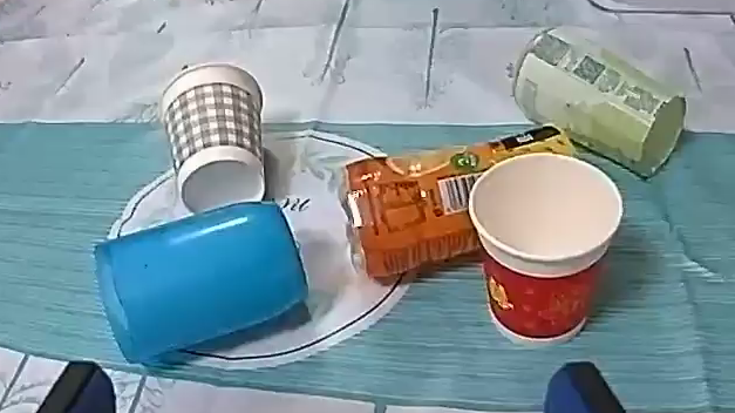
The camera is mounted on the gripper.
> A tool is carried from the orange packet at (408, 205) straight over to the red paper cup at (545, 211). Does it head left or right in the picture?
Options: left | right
right
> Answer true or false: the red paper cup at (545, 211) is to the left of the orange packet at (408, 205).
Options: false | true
false
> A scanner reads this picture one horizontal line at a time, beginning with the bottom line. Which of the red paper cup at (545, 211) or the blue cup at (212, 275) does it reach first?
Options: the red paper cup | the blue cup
the blue cup
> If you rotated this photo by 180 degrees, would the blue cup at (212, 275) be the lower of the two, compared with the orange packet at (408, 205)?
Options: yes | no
no
